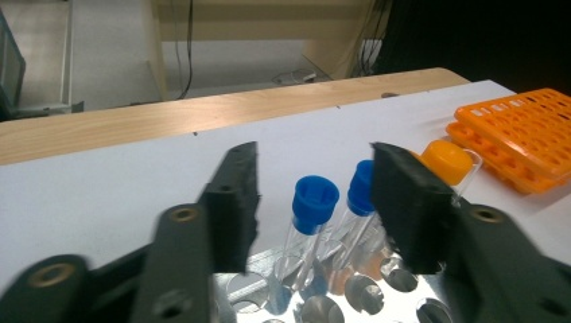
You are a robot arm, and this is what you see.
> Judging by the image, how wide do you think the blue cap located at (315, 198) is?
That'd be about 15 millimetres.
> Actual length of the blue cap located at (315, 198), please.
Maybe 22 millimetres.
